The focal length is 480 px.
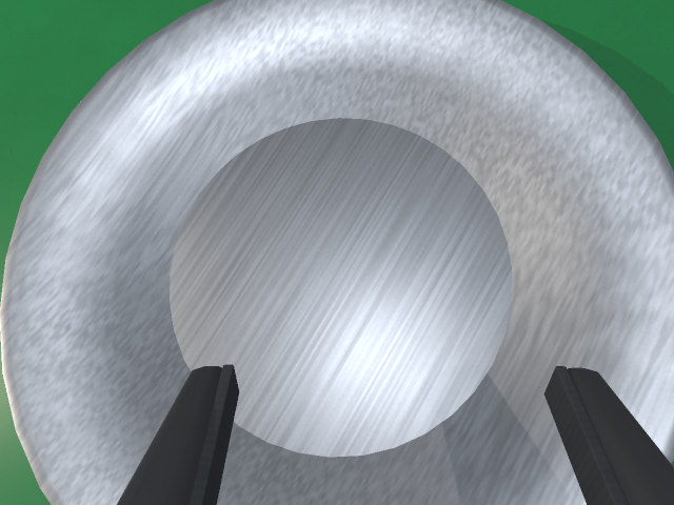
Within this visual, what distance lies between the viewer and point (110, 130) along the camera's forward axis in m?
0.14

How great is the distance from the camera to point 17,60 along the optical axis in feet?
0.58

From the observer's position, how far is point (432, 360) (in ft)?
0.44

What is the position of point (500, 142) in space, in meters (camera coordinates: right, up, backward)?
(0.048, 0.032, -0.141)

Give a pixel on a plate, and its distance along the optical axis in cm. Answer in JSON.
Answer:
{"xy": [342, 256], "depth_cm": 14.3}

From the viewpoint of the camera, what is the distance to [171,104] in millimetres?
149

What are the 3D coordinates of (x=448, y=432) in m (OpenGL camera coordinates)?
(0.029, -0.047, -0.127)

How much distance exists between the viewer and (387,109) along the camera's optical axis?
0.15 metres

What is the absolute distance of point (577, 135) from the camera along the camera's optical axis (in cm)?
13.1

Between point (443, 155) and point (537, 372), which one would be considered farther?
point (443, 155)

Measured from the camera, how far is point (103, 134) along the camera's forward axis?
14.4 centimetres

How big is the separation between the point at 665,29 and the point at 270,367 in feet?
0.53

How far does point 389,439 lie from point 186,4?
16.3 cm

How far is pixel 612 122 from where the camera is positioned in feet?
0.41

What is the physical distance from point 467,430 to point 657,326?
52 mm

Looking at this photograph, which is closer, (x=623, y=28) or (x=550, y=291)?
(x=550, y=291)

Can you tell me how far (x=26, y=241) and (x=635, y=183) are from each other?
16.3cm
